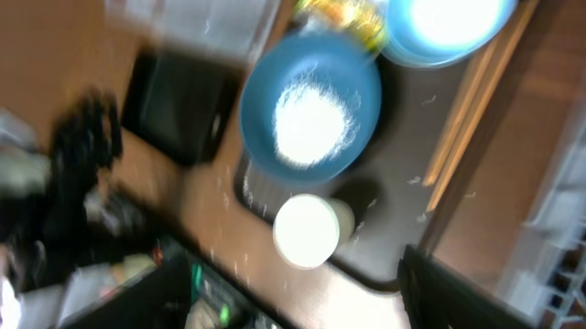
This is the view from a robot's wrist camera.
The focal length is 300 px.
**how far the surface at (569, 255) from the surface at (538, 300)
In centimeters, please. Leave out the unit.**
7.9

**Check whether the distance from the camera to the surface at (538, 300) is below 46 cm.**
Yes.

**The surface at (462, 26) further away than the surface at (143, 189)?**
No.

**In this image, which is closer: the surface at (427, 299) or the surface at (136, 110)?**
surface at (427, 299)

**I wonder if the surface at (264, 67) is further away from the camera than the surface at (569, 255).**
Yes.

